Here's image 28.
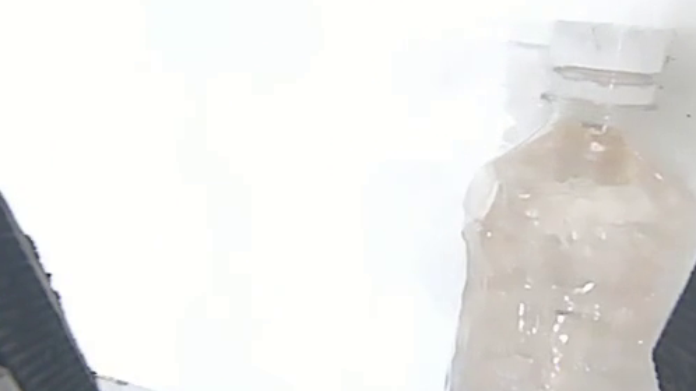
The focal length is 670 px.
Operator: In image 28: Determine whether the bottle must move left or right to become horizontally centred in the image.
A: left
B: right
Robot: A
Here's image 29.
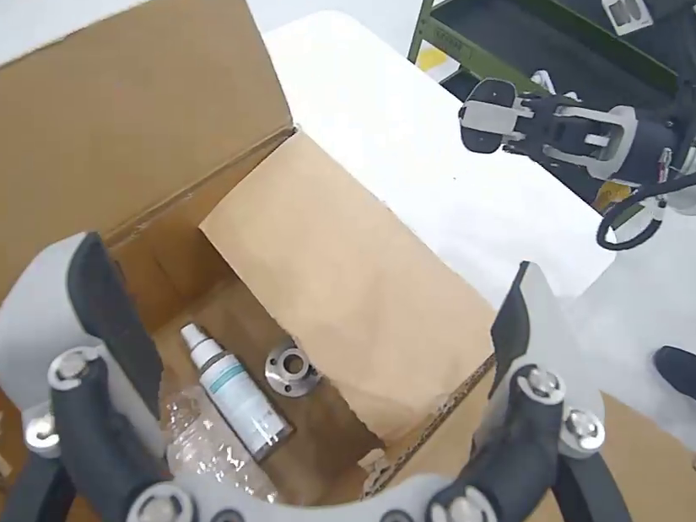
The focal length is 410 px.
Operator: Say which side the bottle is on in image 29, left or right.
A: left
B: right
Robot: A
